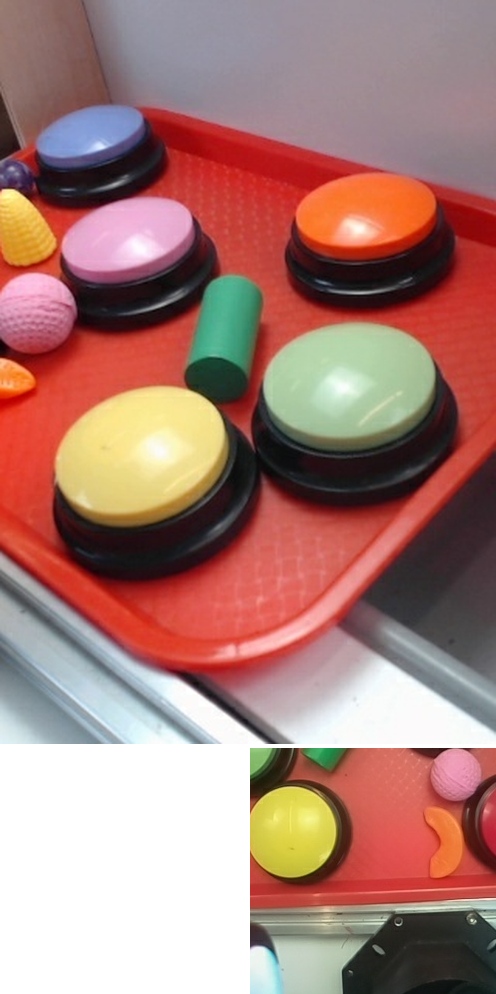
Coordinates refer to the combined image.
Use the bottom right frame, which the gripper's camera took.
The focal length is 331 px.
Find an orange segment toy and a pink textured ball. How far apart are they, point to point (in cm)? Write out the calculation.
Orange segment toy: pixel (446, 843), depth ≈ 27.9 cm
Pink textured ball: pixel (454, 773), depth ≈ 26.0 cm
Difference in the image plane ≈ 5.6 cm
Depth difference = 27.9 - 26.0 = 1.9 cm
Straight-line distance = sqrt(difference in the image plane^2 + depth difference^2) = sqrt(5.6^2 + 1.9^2) = 5.9 cm
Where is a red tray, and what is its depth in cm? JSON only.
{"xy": [393, 880], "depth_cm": 28.5}
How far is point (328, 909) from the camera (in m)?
0.288
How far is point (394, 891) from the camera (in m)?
0.277
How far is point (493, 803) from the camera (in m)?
0.259
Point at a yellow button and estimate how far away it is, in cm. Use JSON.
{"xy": [292, 830], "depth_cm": 25.3}
